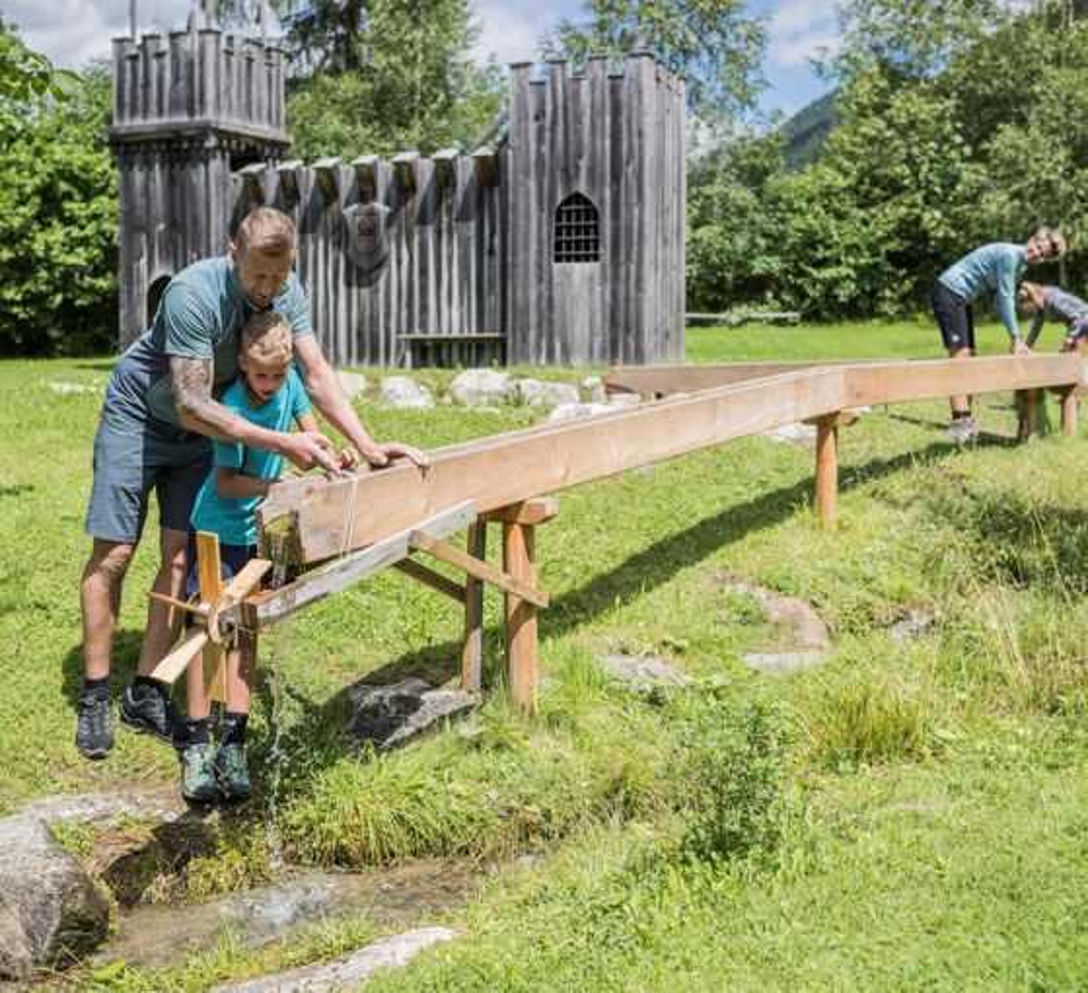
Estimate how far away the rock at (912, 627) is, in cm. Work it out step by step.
Edge pixels: (894, 639), (930, 611)
Actual size: about 24.0 cm
Size in pixels = sqrt((930 - 894)^2 + (639 - 611)^2) = 46 px
Focal length: about 1380 px
Depth = focal length * actual size / size in pixels = 1380 * 24.0 / 46 = 720.0 cm
